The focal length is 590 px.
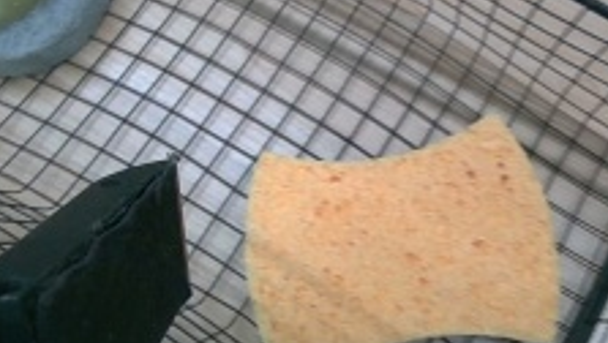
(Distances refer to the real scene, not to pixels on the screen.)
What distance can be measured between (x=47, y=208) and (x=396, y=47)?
0.471 ft

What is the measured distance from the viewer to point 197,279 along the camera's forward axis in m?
0.223

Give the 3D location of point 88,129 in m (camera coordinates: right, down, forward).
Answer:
(-0.081, -0.017, 0.242)

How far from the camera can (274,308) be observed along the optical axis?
19.1 centimetres

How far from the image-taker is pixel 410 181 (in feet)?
0.637

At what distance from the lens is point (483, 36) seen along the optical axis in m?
0.218

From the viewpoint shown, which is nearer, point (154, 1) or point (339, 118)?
point (339, 118)

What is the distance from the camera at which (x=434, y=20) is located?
239mm

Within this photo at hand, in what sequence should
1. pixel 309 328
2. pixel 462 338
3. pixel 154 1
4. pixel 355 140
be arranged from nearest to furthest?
pixel 309 328, pixel 462 338, pixel 355 140, pixel 154 1

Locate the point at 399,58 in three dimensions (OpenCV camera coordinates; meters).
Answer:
(0.039, -0.046, 0.235)

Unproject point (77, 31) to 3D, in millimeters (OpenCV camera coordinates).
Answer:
(-85, -54, 240)

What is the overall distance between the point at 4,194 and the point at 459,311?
0.172 meters

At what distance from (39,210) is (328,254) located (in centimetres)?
11.2

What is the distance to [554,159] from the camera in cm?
21.9

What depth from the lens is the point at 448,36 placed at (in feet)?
0.760

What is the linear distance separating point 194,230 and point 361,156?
0.221 feet

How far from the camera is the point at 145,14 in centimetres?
25.2

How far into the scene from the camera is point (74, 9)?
0.235 metres

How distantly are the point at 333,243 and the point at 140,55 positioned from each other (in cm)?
11.6

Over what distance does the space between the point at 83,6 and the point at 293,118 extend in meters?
0.090

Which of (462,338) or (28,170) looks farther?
(28,170)

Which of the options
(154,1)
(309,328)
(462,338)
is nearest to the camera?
(309,328)
